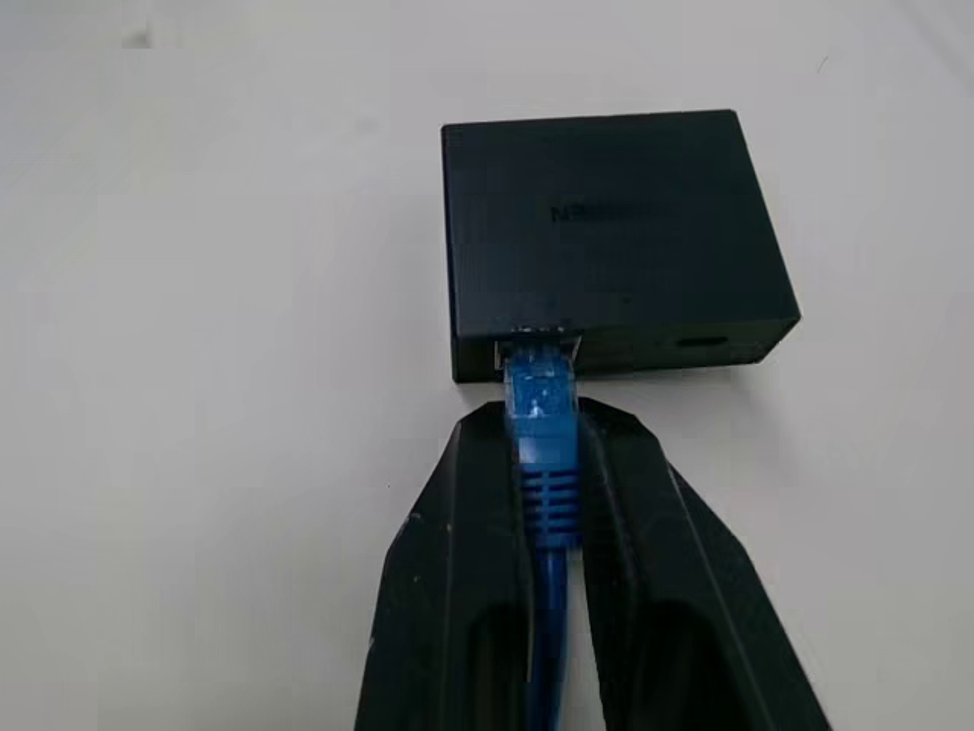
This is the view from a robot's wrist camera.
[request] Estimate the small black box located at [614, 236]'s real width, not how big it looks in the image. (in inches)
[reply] That'd be about 2.0in.
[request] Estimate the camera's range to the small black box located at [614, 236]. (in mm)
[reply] 94mm from the camera.
